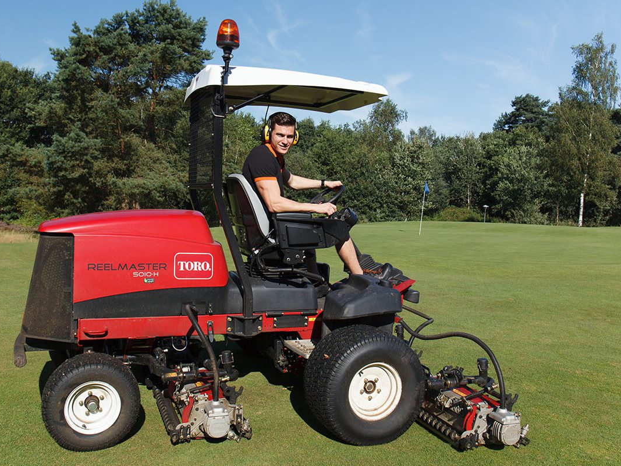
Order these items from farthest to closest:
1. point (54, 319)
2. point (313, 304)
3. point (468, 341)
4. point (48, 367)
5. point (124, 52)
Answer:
point (124, 52)
point (468, 341)
point (48, 367)
point (313, 304)
point (54, 319)

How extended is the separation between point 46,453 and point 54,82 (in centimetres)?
3074

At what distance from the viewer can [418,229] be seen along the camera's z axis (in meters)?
30.3

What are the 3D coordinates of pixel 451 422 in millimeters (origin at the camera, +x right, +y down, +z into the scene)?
(947, 1269, 3893)

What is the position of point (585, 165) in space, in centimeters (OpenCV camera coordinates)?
(2105, -516, 4500)

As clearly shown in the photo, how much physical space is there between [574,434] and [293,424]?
1959 mm

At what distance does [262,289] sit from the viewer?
4.00 meters

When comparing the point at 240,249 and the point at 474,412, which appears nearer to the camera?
the point at 474,412

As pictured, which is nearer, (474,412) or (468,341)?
(474,412)

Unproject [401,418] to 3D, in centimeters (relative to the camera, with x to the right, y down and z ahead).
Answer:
(60, 123, 384)

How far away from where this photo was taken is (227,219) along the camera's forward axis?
12.8 feet

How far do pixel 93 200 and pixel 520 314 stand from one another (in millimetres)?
29349

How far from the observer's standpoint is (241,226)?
4.26 metres

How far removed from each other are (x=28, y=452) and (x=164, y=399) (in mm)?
894

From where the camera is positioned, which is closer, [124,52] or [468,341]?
[468,341]

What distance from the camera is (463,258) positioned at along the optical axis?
16.5 metres

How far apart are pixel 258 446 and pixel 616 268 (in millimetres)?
12415

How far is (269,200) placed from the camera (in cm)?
395

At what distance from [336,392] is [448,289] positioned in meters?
7.25

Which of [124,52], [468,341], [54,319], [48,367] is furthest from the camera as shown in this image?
[124,52]

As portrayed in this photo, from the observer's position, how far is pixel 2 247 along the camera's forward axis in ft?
56.3

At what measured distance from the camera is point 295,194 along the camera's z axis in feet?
125

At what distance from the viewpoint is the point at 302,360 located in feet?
15.5
